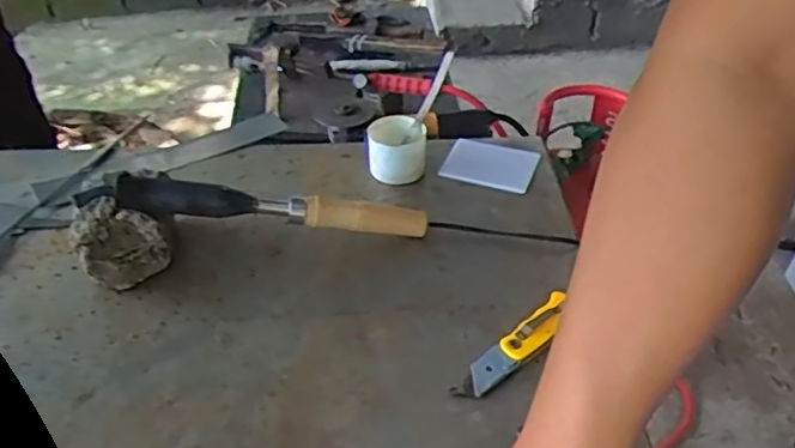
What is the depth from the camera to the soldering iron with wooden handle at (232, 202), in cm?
67.5
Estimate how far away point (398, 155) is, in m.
0.772
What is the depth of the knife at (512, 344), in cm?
59.7
